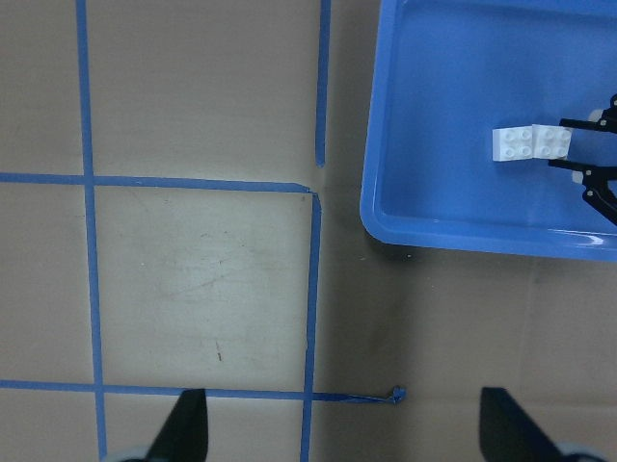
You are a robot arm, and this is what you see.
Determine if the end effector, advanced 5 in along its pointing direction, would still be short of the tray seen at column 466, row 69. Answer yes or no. yes
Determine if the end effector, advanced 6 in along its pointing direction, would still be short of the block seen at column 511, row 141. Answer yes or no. yes
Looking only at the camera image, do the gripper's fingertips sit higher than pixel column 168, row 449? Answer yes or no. yes
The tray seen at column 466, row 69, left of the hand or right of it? right
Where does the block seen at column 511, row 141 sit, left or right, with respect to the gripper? right
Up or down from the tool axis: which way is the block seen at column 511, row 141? up
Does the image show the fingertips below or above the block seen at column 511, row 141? below
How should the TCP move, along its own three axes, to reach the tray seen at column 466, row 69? 5.6 in right; 7.5 in up; 12.0 in forward
